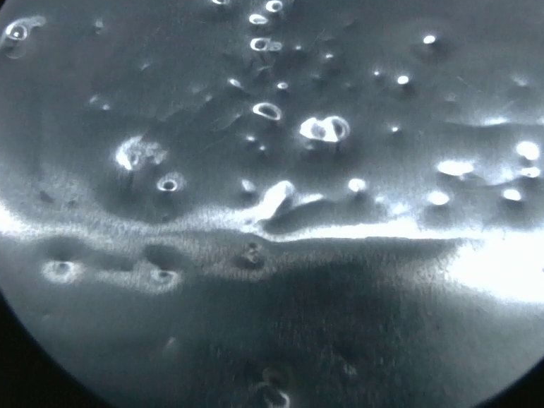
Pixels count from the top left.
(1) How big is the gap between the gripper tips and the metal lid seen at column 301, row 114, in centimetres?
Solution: Approximately 9.4 centimetres.
